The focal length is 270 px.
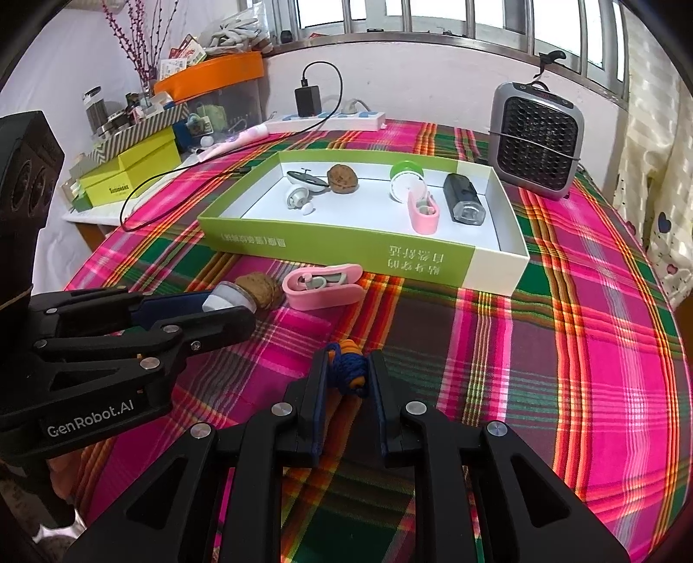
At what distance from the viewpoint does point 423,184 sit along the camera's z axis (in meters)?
0.22

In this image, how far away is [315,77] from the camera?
0.50 m

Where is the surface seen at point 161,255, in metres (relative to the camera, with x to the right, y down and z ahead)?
(-0.188, -0.036, 0.225)

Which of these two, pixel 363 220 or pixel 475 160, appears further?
pixel 475 160

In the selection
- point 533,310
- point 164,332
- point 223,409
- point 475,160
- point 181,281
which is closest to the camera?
point 164,332

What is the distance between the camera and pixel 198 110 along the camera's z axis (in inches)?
17.77

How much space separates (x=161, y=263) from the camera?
8.48 inches

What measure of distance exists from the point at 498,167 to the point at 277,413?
32.9cm

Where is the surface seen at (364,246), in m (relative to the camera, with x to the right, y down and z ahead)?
(0.012, -0.027, 0.161)

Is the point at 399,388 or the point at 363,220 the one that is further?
the point at 363,220

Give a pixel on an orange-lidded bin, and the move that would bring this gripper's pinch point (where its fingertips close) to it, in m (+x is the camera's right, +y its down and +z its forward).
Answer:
(208, 86), offset (-0.293, -0.474, 0.260)

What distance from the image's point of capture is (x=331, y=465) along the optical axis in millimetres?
103

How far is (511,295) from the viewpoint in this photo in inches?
6.05

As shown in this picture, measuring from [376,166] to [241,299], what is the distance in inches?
8.06

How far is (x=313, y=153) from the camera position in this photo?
0.27 meters

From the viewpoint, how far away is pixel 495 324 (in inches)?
5.71

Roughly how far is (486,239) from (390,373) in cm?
14.0

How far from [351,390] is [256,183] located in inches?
9.10
